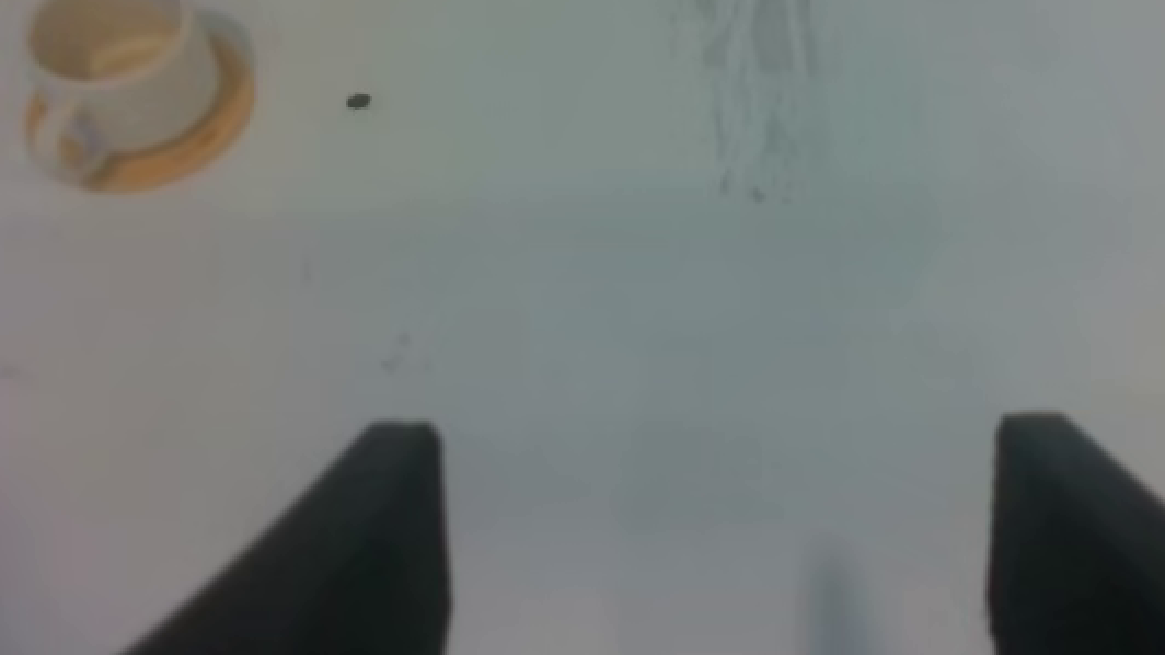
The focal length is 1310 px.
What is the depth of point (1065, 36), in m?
0.479
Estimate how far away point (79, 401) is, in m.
0.388
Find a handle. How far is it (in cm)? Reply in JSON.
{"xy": [64, 123], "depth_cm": 41.0}
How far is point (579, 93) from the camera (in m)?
0.463
